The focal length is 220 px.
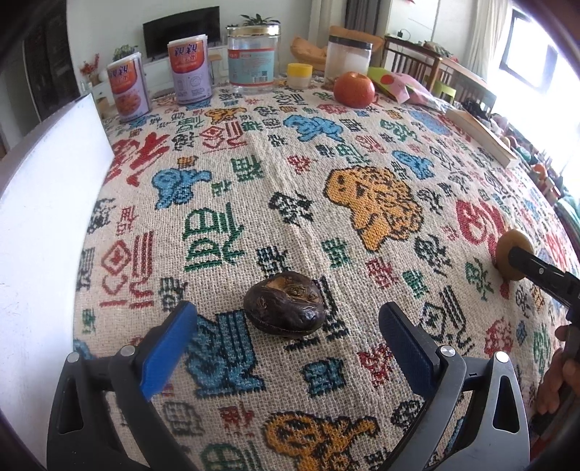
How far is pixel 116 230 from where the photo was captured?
0.15 meters

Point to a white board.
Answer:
(43, 203)

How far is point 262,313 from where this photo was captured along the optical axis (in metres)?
0.10

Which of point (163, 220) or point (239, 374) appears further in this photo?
point (163, 220)

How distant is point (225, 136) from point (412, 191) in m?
0.21

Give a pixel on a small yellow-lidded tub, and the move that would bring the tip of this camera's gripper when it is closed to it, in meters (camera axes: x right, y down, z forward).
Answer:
(299, 74), offset (0.023, -0.333, 0.193)

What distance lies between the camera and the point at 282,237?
0.509 ft

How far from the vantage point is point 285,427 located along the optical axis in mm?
88

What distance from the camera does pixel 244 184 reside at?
0.18 metres

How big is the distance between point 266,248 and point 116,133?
33.9 centimetres

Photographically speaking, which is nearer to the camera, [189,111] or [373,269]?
[373,269]

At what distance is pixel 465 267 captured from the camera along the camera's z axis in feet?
0.48

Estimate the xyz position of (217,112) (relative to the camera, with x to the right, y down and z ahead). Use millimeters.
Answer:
(-101, -186, 276)

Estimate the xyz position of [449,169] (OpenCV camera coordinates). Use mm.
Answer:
(220, -95, 234)

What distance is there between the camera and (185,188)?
7.10 inches

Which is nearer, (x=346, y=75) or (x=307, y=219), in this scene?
(x=307, y=219)

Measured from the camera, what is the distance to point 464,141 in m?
0.30

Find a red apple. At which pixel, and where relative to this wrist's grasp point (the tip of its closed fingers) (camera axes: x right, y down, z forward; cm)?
(354, 90), offset (10.4, -26.9, 15.0)

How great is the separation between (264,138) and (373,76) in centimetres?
35.0

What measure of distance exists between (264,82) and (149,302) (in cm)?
35.8
